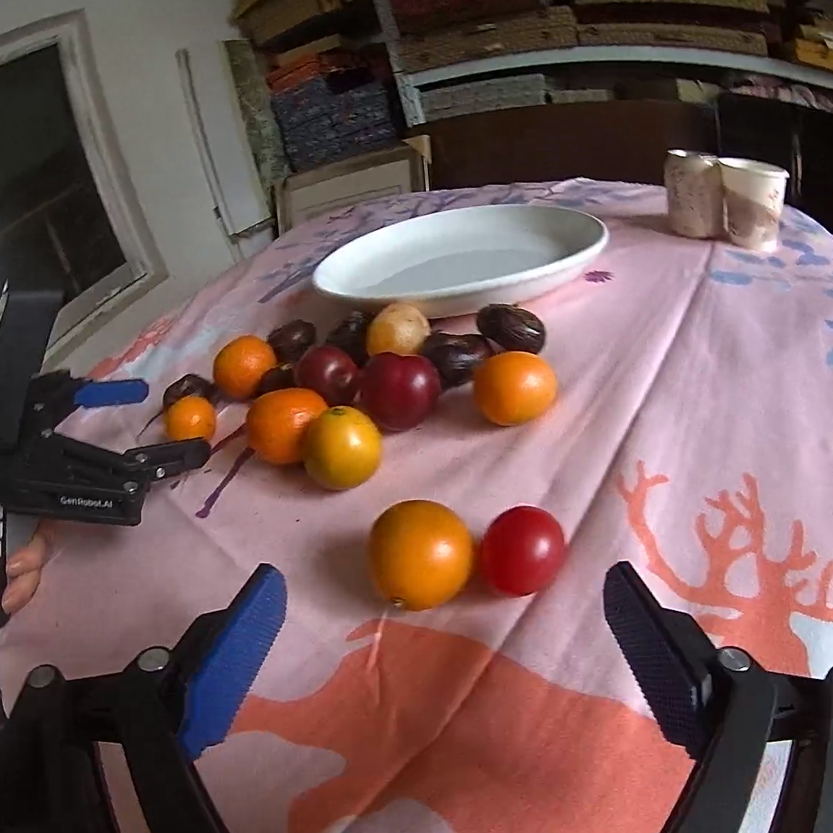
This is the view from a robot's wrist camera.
Suppose a tracker confused the two and placed the small red tomato at (522, 547) at the paper cup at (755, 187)'s location. In the image, is its error toward the left or right?
right

Moving straight from the camera at a steady speed, which of the paper cup or the small red tomato at (522, 547) would be reached sooner?
the small red tomato

If the small red tomato at (522, 547) is handed over to where the paper cup sits, which way does it travel in the image, left or right?
right

Would the paper cup need a longer hook than the small red tomato at (522, 547) to pull it in to the camera?
yes

